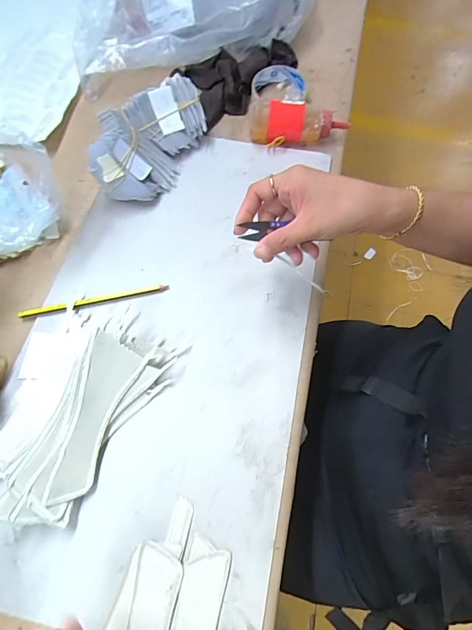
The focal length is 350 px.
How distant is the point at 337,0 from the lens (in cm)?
62.1

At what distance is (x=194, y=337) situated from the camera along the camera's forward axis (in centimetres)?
39.6

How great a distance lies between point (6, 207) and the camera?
0.419 m

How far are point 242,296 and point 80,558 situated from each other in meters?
0.301

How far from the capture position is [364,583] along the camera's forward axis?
0.398 metres

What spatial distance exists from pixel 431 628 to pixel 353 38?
2.701ft

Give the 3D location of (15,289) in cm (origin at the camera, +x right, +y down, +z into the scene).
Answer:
(-25.8, -2.9, 41.2)

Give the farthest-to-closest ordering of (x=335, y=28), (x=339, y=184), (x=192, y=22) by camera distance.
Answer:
(x=335, y=28) → (x=192, y=22) → (x=339, y=184)

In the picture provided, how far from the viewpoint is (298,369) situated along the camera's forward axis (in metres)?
0.385

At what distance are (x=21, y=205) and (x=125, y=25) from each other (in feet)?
1.158

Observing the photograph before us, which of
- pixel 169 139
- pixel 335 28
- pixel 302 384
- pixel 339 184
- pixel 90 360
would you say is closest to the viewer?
pixel 339 184

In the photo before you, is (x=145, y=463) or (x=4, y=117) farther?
(x=4, y=117)

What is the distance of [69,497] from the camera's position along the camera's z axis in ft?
1.036

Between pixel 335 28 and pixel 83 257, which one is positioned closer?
pixel 83 257

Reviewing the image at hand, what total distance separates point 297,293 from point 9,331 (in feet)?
1.088

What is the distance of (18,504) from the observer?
11.70 inches

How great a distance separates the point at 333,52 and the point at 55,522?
0.763 metres

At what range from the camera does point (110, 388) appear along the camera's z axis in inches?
13.63

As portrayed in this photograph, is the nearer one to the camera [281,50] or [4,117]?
[4,117]

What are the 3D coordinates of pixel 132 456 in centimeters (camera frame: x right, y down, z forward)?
(-10.1, 13.9, 34.6)

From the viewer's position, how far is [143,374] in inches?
14.15

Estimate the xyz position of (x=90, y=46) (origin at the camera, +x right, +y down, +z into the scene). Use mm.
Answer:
(-214, -394, 518)

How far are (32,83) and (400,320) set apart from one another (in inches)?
46.42
